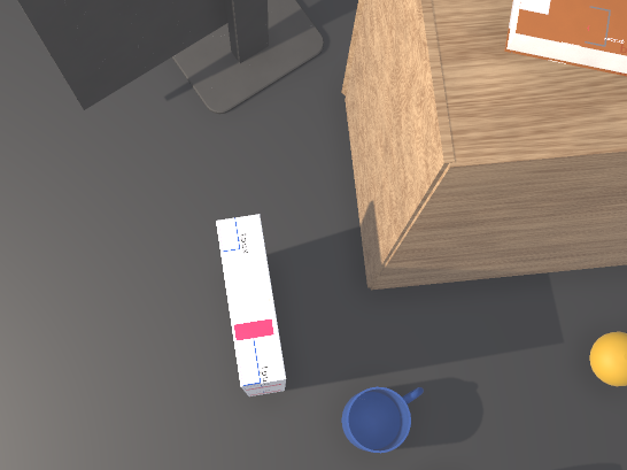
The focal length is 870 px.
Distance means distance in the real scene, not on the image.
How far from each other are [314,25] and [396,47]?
0.548m

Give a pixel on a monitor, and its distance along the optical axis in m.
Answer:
(163,21), 1.169 m

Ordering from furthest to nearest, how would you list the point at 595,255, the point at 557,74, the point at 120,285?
the point at 120,285
the point at 595,255
the point at 557,74

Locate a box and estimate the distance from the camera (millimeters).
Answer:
[252, 306], 1015 millimeters

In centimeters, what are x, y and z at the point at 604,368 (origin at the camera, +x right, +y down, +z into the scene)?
(41.9, 19.2, 124.6)

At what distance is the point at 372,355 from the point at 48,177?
56.6 centimetres

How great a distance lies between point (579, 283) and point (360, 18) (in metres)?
0.537

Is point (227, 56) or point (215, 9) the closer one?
point (215, 9)

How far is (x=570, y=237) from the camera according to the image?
1067 mm

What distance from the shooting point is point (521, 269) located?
1.277 meters

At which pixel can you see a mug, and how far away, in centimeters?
(378,418), 127.1 centimeters

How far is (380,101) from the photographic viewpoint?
3.335 feet

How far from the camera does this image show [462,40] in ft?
2.412

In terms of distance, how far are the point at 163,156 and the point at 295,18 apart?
12.15 inches

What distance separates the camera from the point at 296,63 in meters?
1.384

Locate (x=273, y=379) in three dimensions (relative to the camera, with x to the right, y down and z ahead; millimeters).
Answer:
(-46, 167, 997)

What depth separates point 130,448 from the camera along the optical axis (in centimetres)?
125.1

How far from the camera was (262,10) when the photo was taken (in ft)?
4.143

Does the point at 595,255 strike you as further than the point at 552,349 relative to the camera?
No

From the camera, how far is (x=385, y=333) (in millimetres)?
1303
